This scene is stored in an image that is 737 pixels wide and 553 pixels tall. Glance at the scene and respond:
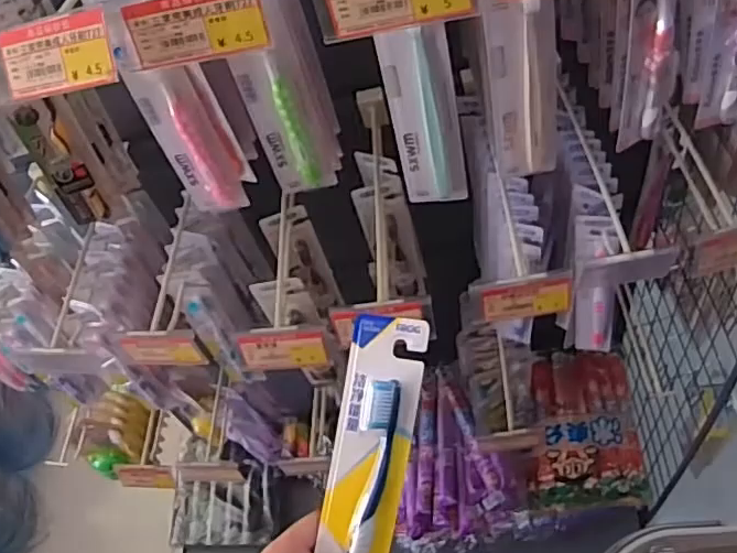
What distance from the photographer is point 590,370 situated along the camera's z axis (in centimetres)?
116.4

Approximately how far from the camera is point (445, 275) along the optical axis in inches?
47.28

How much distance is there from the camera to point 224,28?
31.2 centimetres

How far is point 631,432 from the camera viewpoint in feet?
3.508

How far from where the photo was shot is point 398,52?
0.437 meters

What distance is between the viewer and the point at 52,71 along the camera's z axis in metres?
0.313

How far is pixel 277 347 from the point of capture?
1.823 ft

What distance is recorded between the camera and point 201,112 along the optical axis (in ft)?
1.591

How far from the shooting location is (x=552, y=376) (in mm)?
1160

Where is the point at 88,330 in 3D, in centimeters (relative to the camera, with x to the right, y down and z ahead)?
(-27.4, 6.2, 63.5)
